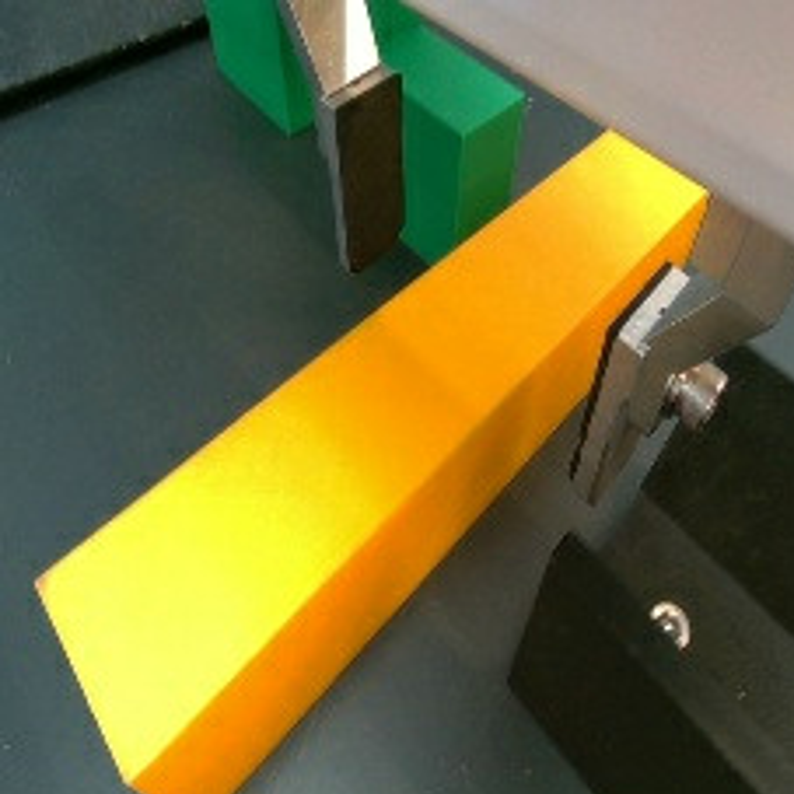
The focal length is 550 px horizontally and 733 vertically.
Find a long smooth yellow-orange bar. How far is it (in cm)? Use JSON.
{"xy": [197, 627], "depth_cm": 9.9}
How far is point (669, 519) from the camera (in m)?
0.152
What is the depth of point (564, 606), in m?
0.099
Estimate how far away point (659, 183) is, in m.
0.175
